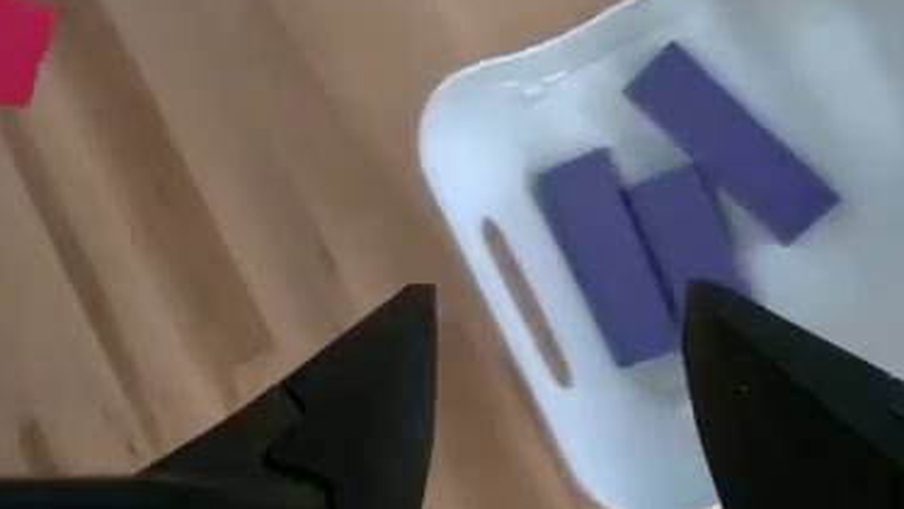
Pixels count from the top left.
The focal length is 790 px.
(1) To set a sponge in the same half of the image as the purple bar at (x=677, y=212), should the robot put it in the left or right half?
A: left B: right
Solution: B
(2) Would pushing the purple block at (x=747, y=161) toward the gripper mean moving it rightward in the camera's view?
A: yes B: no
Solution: B
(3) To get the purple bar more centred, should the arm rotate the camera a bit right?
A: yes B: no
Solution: A
